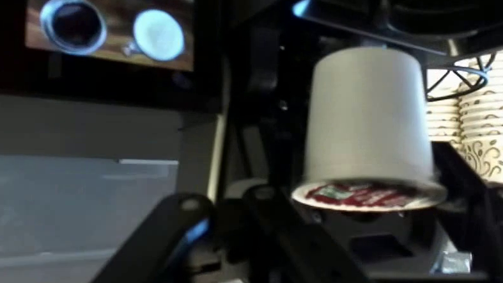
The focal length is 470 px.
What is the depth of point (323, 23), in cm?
17.8
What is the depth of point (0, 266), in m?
0.429
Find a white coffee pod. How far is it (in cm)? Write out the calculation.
Position in the image: (370, 112)
Edge pixels: (369, 211), (375, 46)
Span in the image = sqrt((375 - 369)^2 + (211 - 46)^2) = 165 px
Physical span ≈ 5.3 cm
Distance = focal length * physical span / span in the image = 470 * 5.3 / 165 = 15.1 cm
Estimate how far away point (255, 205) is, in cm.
11.9
